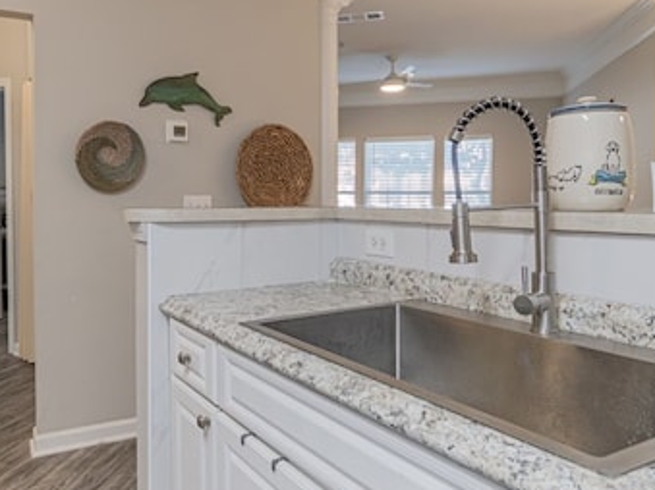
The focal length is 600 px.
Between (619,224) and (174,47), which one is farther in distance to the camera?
(174,47)

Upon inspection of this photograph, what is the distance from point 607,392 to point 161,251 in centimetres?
107

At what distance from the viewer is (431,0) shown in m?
4.64

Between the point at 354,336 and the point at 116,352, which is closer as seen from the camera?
the point at 354,336

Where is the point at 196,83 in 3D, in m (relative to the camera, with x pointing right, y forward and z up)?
(-0.67, 2.96, 0.82)

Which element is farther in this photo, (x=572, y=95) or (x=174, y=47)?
(x=572, y=95)

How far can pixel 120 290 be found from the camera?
280 centimetres

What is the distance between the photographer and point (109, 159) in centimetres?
270

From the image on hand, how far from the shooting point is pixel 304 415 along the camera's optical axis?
1.08 metres

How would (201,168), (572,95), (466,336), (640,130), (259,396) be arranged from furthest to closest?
(572,95) > (640,130) > (201,168) > (466,336) > (259,396)

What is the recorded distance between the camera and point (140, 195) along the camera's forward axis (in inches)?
111

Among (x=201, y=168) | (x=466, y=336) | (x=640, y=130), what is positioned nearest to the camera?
(x=466, y=336)

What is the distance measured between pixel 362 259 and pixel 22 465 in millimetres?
1809

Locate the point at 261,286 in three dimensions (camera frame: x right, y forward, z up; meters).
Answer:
(-0.20, 1.79, -0.12)

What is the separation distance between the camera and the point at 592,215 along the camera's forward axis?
1.30m

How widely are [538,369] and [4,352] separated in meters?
4.01

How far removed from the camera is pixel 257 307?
1.51 metres

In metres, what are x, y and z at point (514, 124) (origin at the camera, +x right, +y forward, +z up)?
(2.28, 7.89, 1.52)

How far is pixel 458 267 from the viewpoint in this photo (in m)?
1.59

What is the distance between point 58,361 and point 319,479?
2.01 metres

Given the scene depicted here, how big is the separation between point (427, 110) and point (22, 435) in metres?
6.76

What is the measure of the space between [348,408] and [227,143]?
2365mm

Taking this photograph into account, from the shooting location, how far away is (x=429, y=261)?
5.48ft
